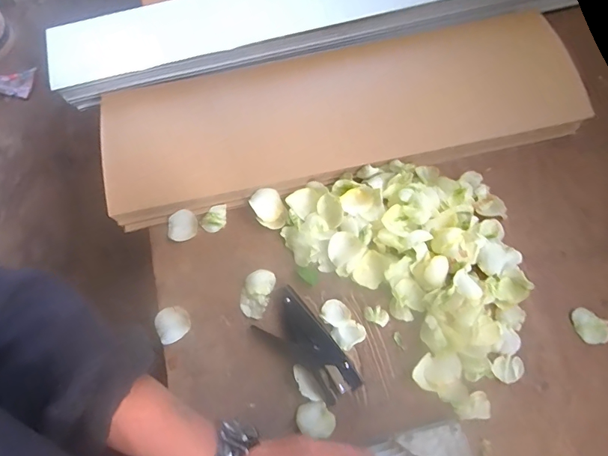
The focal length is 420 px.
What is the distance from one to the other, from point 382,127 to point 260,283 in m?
0.283

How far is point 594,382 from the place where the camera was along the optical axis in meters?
0.547

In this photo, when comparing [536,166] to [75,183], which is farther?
[75,183]

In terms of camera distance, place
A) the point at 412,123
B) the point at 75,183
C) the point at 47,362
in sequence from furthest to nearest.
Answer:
the point at 75,183 → the point at 412,123 → the point at 47,362

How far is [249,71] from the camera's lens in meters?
0.651

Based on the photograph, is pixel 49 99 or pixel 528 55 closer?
pixel 528 55

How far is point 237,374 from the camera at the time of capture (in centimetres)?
54.7

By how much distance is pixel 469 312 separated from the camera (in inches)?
21.28

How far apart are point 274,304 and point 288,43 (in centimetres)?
41.0

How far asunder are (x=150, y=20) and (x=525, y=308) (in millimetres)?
685

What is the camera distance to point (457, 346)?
53.8 cm

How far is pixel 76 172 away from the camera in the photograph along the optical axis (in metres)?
1.458

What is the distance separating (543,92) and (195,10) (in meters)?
0.541

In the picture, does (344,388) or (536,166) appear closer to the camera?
(344,388)

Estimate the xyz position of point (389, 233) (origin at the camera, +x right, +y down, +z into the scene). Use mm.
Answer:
(114, 8, 566)

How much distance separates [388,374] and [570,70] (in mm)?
517

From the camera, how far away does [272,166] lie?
0.596 m

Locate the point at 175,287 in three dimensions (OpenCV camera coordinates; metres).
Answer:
(-0.180, 0.084, 0.581)

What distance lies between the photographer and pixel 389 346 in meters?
0.559

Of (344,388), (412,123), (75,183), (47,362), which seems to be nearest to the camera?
(47,362)

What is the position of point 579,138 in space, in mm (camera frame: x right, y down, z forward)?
(416, -135, 650)

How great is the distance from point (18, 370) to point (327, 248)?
38.9 cm

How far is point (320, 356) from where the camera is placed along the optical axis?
1.753ft
